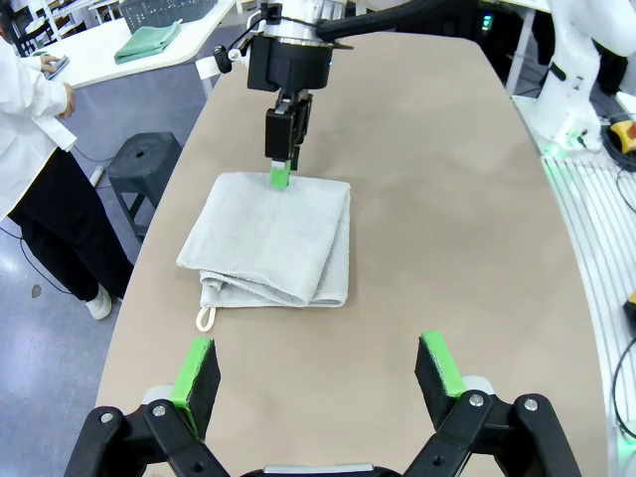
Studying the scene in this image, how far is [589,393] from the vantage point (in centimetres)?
30.6

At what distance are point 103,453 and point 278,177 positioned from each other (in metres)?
0.385

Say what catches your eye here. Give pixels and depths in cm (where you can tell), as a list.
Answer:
- mesh container (163, 10)
- black stool (143, 163): 127.1 cm
- white coat (30, 119): 62.4 cm
- mint green towel (147, 42): 83.2 cm
- folded off-white towel (268, 238): 42.4 cm

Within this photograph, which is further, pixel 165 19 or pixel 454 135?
pixel 165 19

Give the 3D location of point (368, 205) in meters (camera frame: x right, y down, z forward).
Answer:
(0.067, -0.053, 0.475)

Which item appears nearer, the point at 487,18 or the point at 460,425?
the point at 460,425

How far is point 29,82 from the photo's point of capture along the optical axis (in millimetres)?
556

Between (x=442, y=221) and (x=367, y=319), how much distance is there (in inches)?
6.73

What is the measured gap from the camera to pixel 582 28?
0.493 metres

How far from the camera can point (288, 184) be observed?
44.8 cm

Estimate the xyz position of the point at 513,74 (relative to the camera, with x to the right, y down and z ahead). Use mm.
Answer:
(1138, -994, 1716)

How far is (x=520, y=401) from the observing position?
0.085 metres

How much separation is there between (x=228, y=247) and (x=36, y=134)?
68.3 centimetres

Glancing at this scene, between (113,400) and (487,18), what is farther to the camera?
(487,18)

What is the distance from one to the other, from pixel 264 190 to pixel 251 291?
134 millimetres

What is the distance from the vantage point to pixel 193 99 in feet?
7.361

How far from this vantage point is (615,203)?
62.3cm

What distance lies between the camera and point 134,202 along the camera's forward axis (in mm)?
1554
